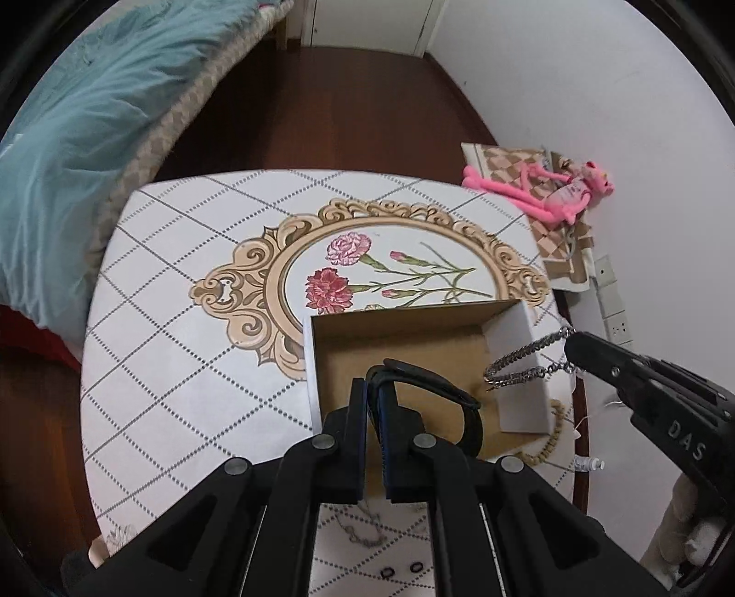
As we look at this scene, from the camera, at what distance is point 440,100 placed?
4.115 ft

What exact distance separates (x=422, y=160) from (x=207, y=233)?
3.266 ft

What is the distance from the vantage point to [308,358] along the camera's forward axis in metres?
0.169

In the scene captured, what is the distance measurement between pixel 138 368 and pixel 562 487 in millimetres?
484

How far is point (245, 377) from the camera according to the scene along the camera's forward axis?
22.2 centimetres

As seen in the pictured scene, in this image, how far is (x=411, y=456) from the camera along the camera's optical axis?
0.252 feet

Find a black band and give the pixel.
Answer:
[443, 391]

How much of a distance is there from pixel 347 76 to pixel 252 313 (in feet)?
5.447

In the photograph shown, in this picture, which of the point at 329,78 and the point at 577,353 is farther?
the point at 329,78

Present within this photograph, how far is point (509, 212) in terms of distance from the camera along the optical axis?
0.351 m

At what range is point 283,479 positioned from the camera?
6.1 cm

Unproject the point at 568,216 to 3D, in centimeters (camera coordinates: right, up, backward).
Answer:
(51.5, 24.8, -56.5)

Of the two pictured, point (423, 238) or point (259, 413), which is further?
point (423, 238)

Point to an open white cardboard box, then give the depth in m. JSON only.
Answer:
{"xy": [519, 363], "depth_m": 0.222}

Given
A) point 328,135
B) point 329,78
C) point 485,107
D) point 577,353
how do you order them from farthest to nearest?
point 329,78
point 485,107
point 328,135
point 577,353

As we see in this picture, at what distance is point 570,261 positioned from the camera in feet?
2.224

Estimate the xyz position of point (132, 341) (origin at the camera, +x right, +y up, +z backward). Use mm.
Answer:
(-236, -29, -205)

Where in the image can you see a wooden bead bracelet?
(549, 441)

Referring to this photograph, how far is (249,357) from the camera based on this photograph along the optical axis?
228mm

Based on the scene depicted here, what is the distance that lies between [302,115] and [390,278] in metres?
1.130
